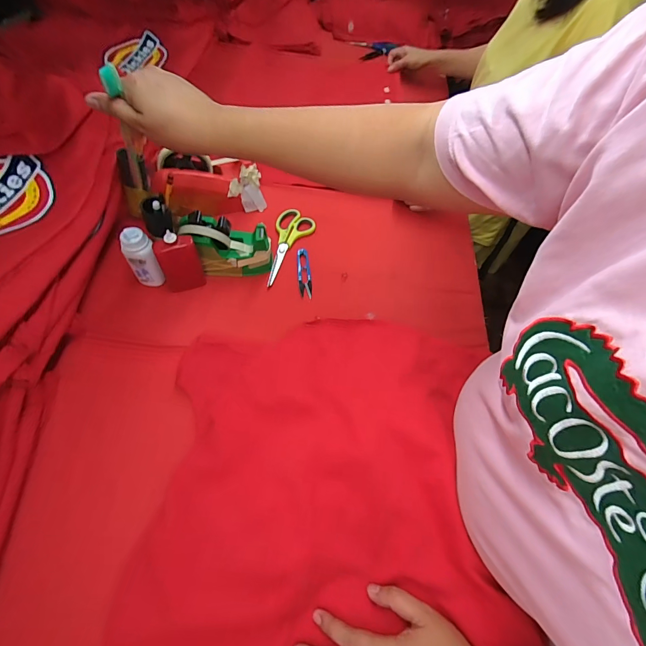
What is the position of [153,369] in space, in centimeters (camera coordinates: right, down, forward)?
(-24.5, 6.8, 51.2)

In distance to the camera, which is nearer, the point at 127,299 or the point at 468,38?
the point at 127,299

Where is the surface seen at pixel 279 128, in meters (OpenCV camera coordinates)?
(-0.046, -0.206, 0.372)

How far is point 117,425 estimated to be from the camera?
1.569ft

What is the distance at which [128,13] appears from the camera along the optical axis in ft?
2.973

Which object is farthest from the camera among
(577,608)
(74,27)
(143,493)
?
(74,27)

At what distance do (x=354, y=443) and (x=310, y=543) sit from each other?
0.116 metres

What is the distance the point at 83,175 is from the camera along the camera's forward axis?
566 mm

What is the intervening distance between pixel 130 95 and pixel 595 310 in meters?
0.460

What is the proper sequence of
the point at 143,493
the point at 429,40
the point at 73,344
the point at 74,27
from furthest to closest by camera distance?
the point at 429,40 > the point at 74,27 > the point at 73,344 > the point at 143,493

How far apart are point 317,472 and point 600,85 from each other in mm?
417

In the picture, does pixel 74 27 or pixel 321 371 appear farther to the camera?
pixel 74 27

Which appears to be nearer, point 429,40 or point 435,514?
point 435,514

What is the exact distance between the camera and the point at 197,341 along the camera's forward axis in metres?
0.534

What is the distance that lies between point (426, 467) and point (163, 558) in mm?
308

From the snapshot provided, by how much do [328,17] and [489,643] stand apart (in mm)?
1509

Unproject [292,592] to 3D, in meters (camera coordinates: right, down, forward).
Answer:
(-0.031, 0.284, 0.368)

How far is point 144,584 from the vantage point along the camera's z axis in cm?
36.6

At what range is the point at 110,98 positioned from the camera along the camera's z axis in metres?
0.377

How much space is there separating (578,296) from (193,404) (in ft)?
1.456

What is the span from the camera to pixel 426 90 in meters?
1.015

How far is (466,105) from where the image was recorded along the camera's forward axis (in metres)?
0.283

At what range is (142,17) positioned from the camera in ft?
3.000
